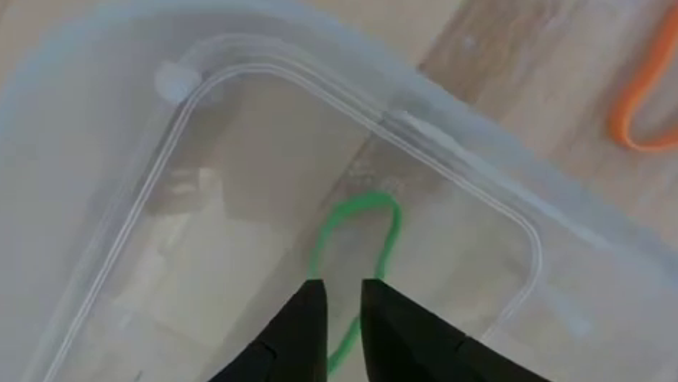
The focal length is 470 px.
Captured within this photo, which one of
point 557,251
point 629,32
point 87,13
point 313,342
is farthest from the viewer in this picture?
point 557,251

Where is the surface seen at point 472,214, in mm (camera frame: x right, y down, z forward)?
(39, 7, 141)

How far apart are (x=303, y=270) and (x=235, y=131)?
0.05m

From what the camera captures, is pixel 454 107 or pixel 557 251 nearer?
pixel 454 107

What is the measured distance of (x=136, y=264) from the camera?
5.22 inches

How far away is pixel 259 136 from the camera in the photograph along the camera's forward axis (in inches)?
4.92

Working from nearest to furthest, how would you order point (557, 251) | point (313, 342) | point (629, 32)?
point (313, 342), point (629, 32), point (557, 251)

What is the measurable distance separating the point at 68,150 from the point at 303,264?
0.07 meters

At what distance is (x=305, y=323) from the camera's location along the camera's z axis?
0.260 ft

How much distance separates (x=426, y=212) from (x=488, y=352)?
71mm

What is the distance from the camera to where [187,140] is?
0.12 metres

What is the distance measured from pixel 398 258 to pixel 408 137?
1.47 inches

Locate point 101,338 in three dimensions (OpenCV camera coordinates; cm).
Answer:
(-7.6, 4.7, 14.0)

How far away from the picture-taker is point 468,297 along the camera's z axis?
0.15 m

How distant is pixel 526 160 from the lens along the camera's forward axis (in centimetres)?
13.8

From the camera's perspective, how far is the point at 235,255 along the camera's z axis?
0.14 m

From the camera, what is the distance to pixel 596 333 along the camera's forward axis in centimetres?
16.4

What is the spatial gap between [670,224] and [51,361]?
0.20 meters

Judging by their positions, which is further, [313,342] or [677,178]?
[677,178]

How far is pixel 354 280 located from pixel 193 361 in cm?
5.9

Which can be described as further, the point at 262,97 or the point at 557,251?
the point at 557,251

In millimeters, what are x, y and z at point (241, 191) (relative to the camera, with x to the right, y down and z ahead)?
(-28, 0, 129)

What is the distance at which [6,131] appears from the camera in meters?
0.12
